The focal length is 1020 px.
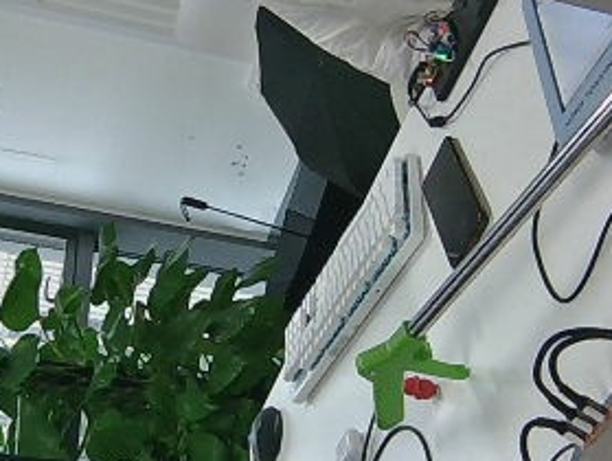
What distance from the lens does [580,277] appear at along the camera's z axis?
0.89 meters

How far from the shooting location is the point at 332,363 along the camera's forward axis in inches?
56.40

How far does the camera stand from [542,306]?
3.080ft

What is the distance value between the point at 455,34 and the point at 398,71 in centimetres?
32.7

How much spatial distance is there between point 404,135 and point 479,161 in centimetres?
24.8

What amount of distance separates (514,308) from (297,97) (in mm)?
2042

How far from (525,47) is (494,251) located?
0.27 meters

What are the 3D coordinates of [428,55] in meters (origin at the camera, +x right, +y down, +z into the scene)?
(0.145, -0.208, 1.239)

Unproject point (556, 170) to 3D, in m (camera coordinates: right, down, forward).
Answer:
(0.197, -0.048, 0.835)

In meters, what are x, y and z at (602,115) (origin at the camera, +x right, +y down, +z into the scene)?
(0.221, -0.086, 0.794)

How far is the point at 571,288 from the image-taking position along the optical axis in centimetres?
89.9

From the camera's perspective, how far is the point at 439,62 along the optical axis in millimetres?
1220

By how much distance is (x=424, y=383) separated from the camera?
1.11m

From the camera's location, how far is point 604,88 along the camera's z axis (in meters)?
0.84

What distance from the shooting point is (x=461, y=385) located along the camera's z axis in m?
1.06

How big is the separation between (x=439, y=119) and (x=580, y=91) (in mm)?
352

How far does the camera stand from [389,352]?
39.12 inches

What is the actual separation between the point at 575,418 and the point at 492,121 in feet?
1.33
